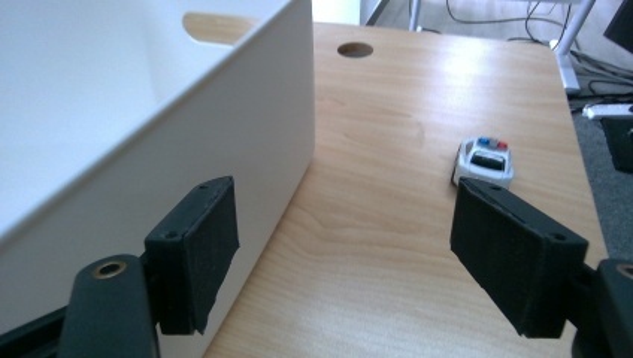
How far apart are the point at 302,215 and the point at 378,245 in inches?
2.45

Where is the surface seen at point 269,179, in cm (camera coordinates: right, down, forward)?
(-3.0, 0.1, 20.7)

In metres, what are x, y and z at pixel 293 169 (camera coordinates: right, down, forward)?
(-0.017, -0.007, 0.245)

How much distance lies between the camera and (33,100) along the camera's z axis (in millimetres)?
270

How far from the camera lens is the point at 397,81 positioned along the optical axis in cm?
38.5

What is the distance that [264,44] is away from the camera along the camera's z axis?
16.5cm

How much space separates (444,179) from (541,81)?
0.214 metres

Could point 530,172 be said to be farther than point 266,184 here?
Yes

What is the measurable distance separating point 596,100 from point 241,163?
1.755 meters

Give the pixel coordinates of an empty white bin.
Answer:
(112, 134)

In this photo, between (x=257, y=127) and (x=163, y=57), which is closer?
(x=257, y=127)

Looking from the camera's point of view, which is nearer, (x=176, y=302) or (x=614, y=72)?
(x=176, y=302)

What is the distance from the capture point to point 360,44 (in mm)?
464

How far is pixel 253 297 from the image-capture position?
0.688 ft

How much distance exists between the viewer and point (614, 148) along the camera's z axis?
3.778 feet

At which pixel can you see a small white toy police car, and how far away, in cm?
[482,160], 24.4 cm

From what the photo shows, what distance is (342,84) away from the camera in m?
0.387

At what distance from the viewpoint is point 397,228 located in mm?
241

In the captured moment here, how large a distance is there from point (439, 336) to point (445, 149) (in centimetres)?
16.9
